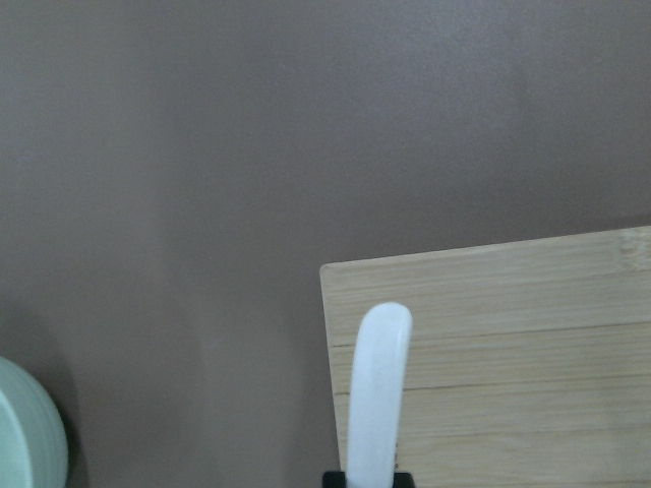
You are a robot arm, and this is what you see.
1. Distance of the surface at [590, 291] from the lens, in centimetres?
21.2
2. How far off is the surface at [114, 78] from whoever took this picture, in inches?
11.3
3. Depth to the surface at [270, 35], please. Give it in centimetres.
26.9
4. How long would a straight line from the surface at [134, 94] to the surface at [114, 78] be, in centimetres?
1.8
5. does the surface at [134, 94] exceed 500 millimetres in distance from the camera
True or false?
False.
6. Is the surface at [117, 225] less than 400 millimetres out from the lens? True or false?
True.
